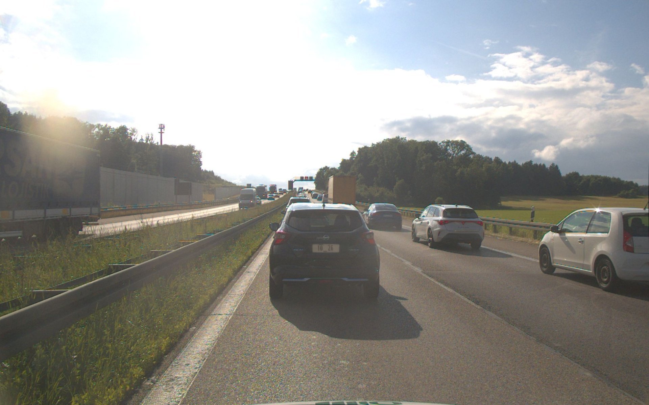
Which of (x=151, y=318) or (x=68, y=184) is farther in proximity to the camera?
(x=68, y=184)

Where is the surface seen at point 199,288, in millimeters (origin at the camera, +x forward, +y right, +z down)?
(8560, -2050, 1332)

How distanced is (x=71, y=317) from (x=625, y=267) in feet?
28.7

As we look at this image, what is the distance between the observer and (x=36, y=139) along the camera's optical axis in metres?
21.0

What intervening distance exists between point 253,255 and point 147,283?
858 cm

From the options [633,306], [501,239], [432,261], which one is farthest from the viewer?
[501,239]

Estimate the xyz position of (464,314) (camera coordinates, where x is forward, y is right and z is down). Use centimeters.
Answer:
(750, 185, 151)

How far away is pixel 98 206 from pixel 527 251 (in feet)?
67.3

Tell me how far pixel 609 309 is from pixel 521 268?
5.05 meters

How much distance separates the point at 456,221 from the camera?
1780 cm

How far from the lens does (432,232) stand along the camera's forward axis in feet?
61.3

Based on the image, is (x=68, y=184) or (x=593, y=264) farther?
(x=68, y=184)

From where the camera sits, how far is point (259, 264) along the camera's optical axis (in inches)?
515

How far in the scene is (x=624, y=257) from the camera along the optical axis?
950 centimetres

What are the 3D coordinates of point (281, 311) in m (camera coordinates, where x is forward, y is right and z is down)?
(7.61, -0.67, 1.49)

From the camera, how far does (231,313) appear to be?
7.47 meters

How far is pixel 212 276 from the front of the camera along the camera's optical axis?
9.28m

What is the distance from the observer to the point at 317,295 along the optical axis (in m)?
8.62

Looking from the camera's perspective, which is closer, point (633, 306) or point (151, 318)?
point (151, 318)

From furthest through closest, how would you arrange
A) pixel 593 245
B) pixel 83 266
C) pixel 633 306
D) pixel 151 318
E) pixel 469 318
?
pixel 593 245, pixel 633 306, pixel 469 318, pixel 83 266, pixel 151 318

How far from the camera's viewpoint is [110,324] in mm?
4742

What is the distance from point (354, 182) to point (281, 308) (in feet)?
174

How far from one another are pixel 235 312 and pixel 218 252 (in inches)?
205
